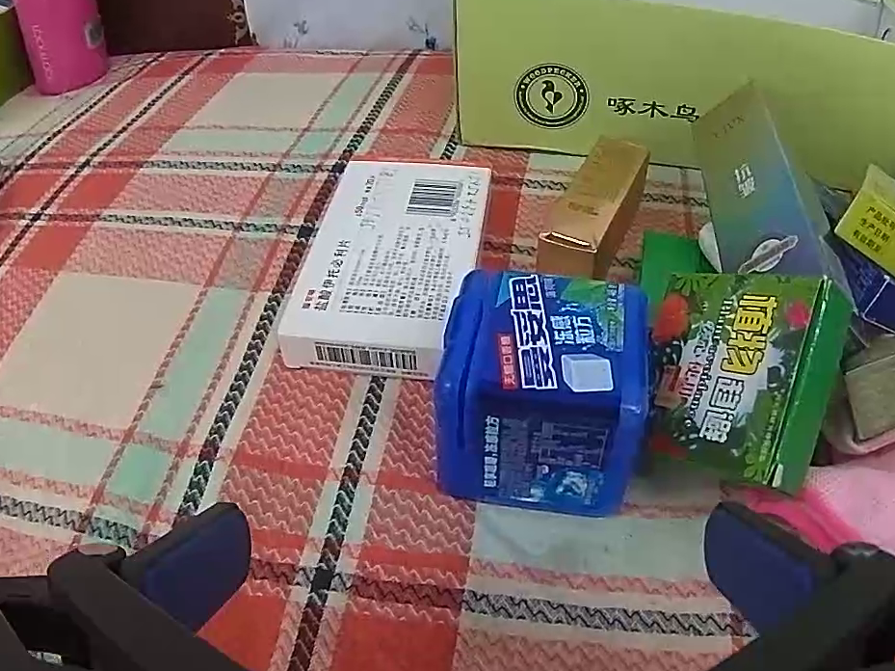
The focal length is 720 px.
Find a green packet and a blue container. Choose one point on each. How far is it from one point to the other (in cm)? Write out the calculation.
Green packet: at (750, 348), depth: about 19.3 cm
Blue container: at (541, 388), depth: about 18.5 cm
Offset in the image plane: about 6.2 cm
Depth offset = 19.3 - 18.5 = 0.8 cm
Total distance = sqrt(offset in the image plane^2 + depth offset^2) = sqrt(6.2^2 + 0.8^2) = 6.3 cm
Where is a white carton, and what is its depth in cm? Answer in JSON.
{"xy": [397, 240], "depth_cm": 28.1}
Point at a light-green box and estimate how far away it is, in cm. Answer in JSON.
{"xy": [584, 35], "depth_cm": 30.9}
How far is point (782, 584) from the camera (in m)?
0.097
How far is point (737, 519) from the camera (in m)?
0.117
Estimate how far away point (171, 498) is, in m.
0.215
